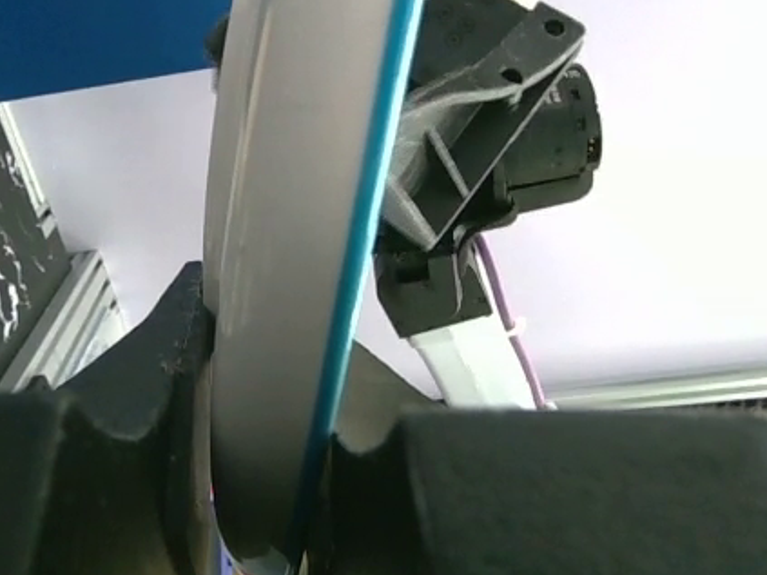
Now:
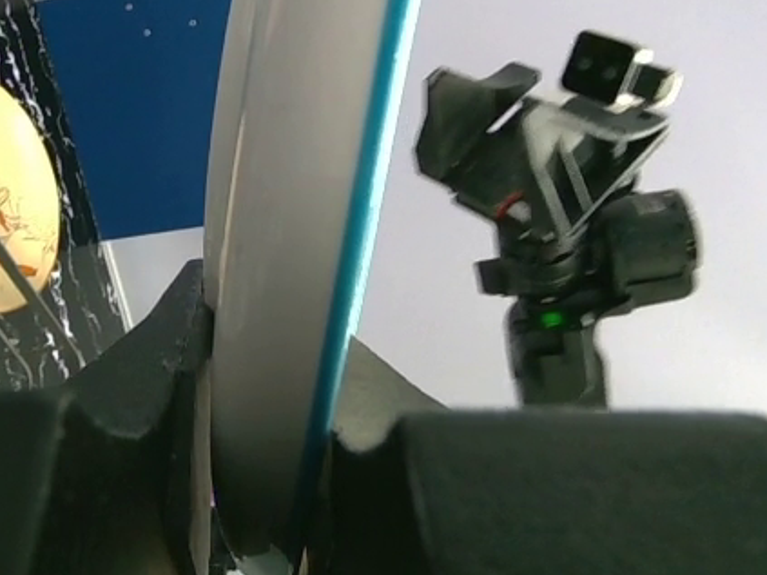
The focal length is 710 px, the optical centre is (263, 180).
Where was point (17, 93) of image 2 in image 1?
out of view
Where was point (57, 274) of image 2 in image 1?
out of view
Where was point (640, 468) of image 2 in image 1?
on the gripper
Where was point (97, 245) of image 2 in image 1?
out of view
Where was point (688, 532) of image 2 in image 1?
on the gripper
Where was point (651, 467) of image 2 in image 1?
on the gripper
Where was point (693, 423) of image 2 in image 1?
on the gripper
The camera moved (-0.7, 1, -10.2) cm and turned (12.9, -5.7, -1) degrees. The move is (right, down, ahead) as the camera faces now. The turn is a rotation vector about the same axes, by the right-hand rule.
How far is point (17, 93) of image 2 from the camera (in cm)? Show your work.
In image 1: out of view, so can't triangulate
Depth ≈ 70.4 cm
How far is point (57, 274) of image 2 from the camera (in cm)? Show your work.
In image 1: out of view, so can't triangulate
Depth ≈ 71.3 cm
